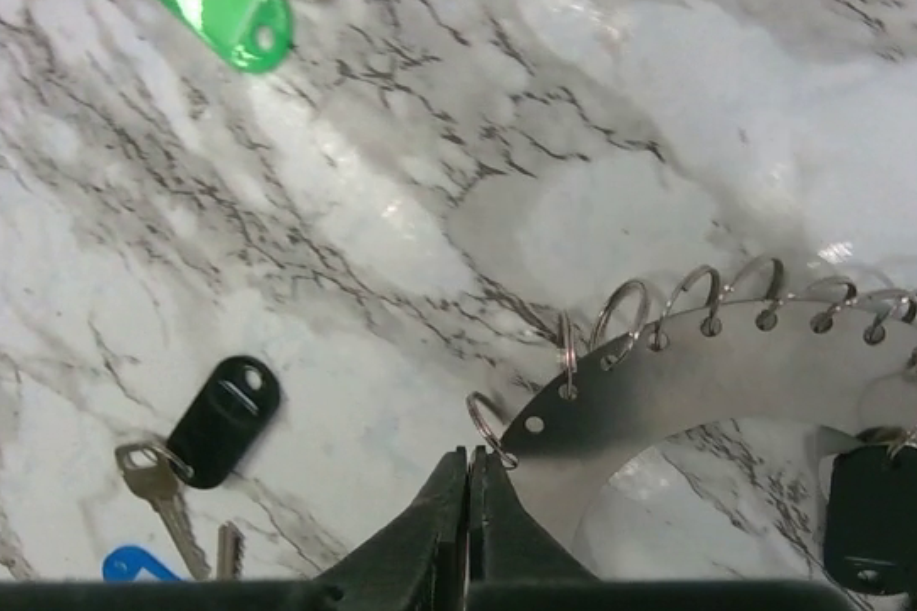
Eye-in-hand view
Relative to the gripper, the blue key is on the left.
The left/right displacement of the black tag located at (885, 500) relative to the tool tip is 4 in to the right.
